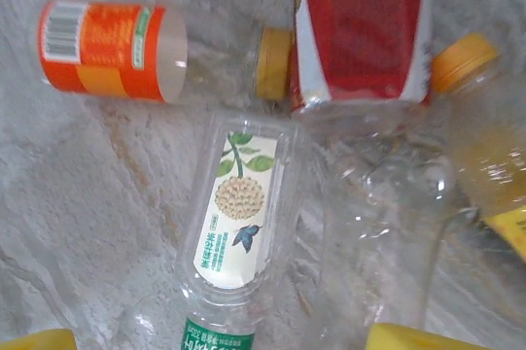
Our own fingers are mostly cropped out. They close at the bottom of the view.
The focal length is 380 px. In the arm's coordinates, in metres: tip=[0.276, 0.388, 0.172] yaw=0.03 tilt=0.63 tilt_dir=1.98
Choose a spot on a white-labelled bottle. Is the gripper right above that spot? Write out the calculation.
White-labelled bottle: at (233, 230)
Spot straight below the gripper: (274, 296)
Error right in the picture ~ -0.016 m
Error up in the picture ~ 0.033 m
Picture right, in the arm's axes = (cos(yaw), sin(yaw)) = (cos(0.03), sin(0.03)) = (1.000, 0.030)
Picture up, in the arm's axes = (-sin(yaw), cos(yaw)) = (-0.030, 1.000)
Move = error right * picture right + error up * picture up = -0.016 * (1.000, 0.030) + 0.033 * (-0.030, 1.000) = (-0.017, 0.033) m
Goal = tip + move = (0.276, 0.388) + (-0.017, 0.033) = (0.259, 0.421) m
Length of the move = sqrt((-0.017)**2 + 0.033**2) = 0.037 m
Lined up (within 0.02 m)? 0.037 >= 0.02, so no
